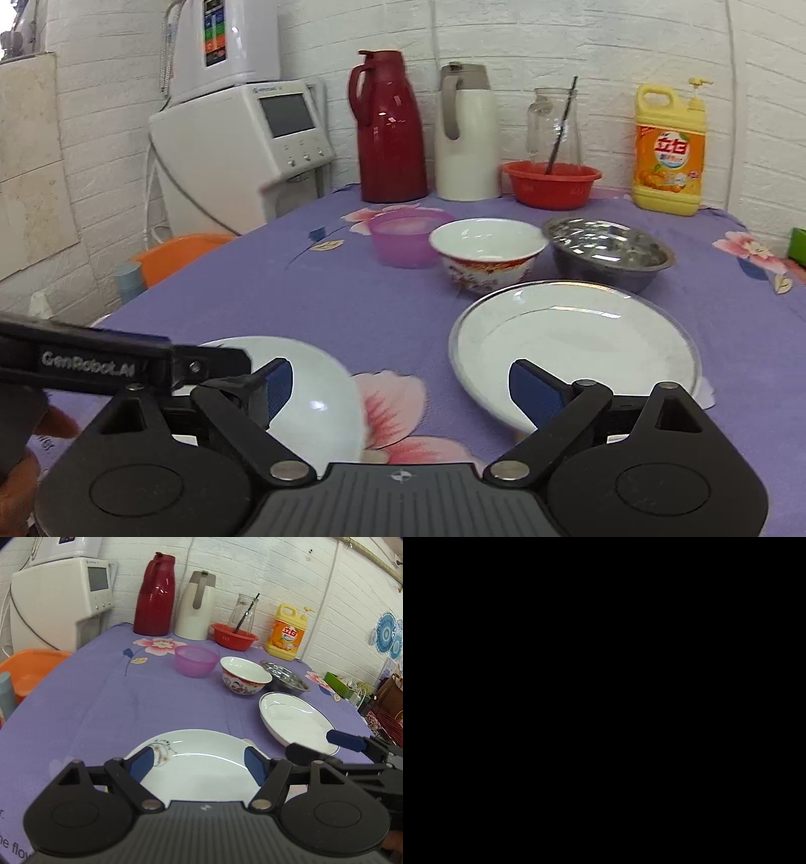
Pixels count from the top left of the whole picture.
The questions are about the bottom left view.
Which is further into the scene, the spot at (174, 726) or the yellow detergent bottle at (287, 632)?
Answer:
The yellow detergent bottle at (287, 632)
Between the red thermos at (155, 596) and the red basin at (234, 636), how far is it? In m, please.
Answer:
Around 0.312 m
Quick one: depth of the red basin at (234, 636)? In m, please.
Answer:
Around 0.625 m
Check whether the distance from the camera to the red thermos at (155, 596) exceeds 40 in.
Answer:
No
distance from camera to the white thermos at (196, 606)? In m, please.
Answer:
Around 0.559 m
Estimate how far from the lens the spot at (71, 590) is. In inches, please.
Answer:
Around 16.0 in
